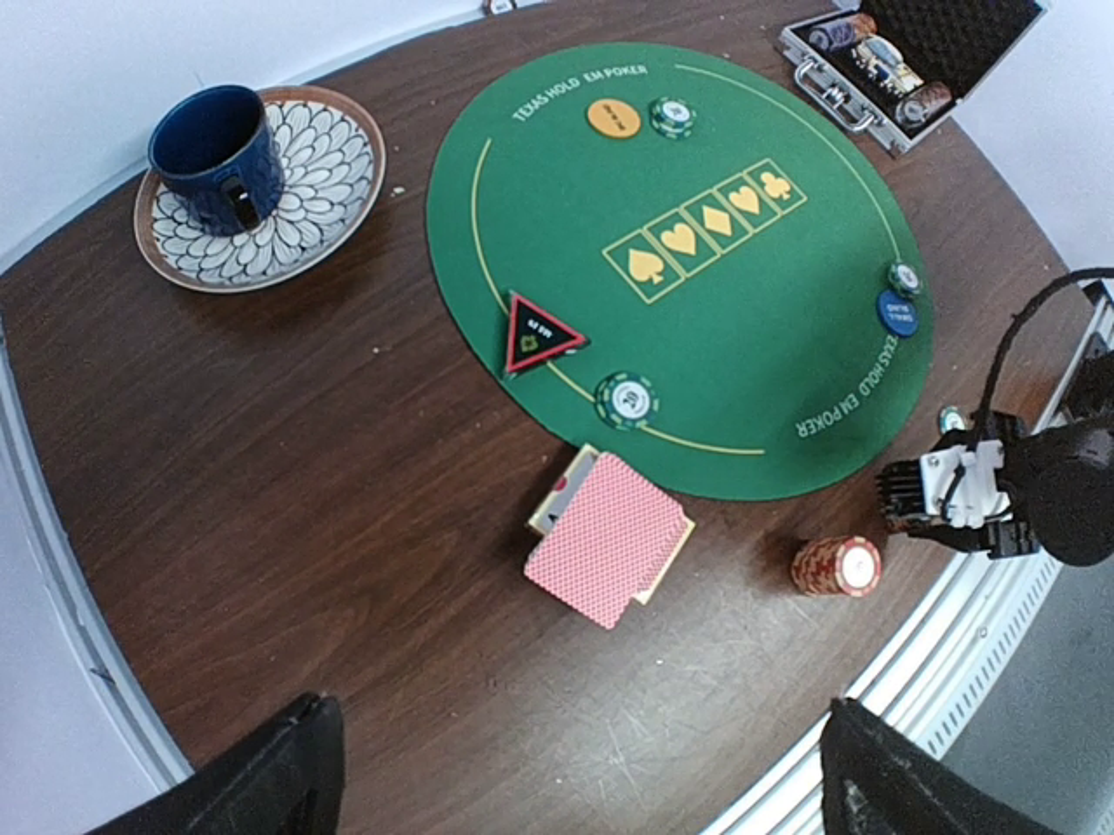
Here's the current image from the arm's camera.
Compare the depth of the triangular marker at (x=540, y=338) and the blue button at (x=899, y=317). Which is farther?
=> The blue button.
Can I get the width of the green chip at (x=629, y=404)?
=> About 4.5 cm.
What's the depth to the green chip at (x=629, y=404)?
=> About 40.5 cm.
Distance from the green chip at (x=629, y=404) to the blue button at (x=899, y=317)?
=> About 29.3 cm.
